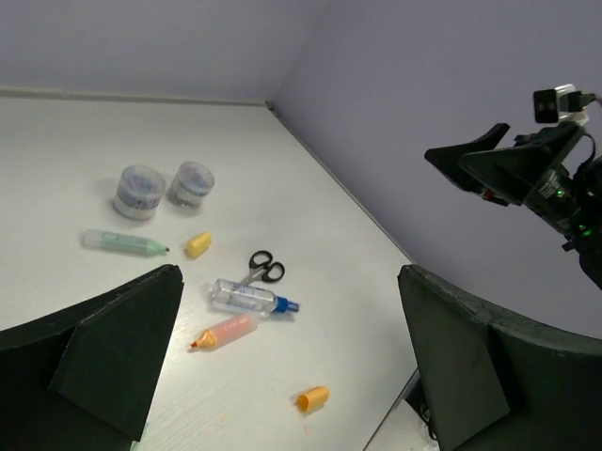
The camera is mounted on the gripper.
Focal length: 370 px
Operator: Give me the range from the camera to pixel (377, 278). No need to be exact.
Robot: 74 cm.
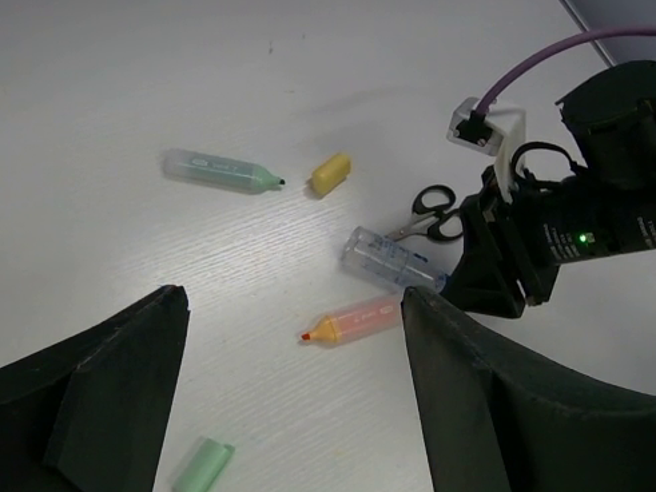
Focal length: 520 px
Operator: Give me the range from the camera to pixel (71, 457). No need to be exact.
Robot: 8 cm.
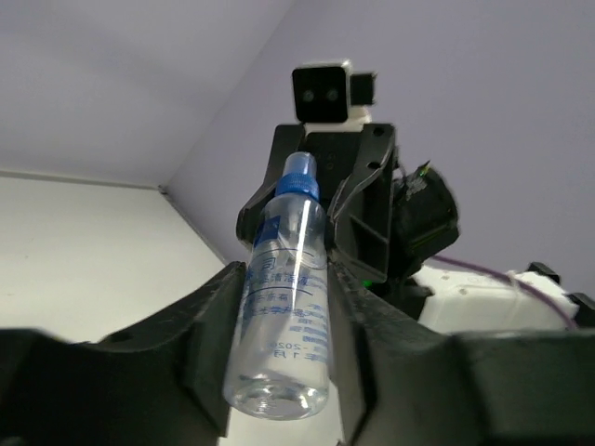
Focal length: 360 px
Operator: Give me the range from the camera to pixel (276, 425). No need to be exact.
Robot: 58 cm.
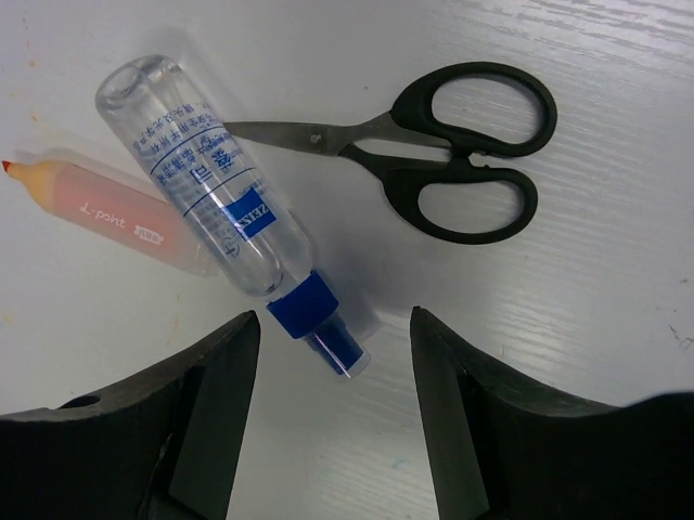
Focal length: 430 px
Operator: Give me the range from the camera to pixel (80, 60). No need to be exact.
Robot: 17 cm.
